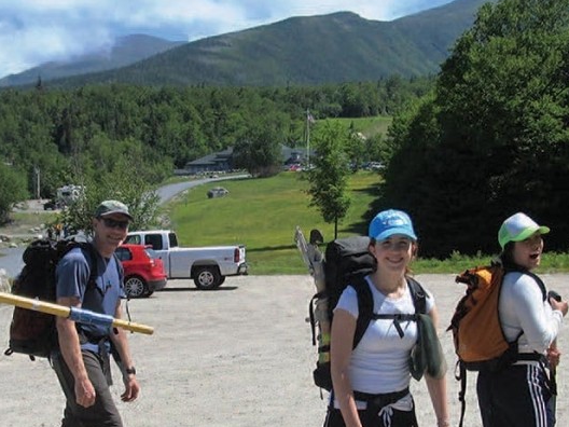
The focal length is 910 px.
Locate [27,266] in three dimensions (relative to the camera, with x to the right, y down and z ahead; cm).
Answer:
(-170, 36, 600)

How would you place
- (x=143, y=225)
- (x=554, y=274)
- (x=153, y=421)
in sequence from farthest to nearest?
1. (x=143, y=225)
2. (x=554, y=274)
3. (x=153, y=421)

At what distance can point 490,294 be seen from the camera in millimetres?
5248

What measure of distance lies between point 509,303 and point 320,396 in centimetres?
568

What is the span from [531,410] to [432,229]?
43266mm

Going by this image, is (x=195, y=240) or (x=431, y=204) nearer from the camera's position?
(x=431, y=204)

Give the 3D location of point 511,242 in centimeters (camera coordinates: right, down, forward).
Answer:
(129, 17, 523)

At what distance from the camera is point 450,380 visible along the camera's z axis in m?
11.9

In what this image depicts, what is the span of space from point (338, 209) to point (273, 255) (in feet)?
41.3

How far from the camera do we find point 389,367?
4389 mm

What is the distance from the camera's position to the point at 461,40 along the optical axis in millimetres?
53824

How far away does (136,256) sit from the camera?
1050 inches

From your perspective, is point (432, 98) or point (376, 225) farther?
point (432, 98)

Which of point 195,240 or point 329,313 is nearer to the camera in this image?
point 329,313

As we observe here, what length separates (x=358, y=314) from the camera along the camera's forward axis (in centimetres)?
433

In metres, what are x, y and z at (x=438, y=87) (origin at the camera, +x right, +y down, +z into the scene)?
(9.12, -7.37, 55.57)

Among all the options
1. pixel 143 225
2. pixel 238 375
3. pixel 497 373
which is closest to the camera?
pixel 497 373

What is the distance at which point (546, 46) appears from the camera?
49483 mm

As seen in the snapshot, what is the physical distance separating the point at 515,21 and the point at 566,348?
42.8 m

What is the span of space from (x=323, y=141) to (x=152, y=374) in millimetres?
44078

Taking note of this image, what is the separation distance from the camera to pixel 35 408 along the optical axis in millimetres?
10300

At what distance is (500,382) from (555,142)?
137ft

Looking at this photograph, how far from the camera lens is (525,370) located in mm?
5154
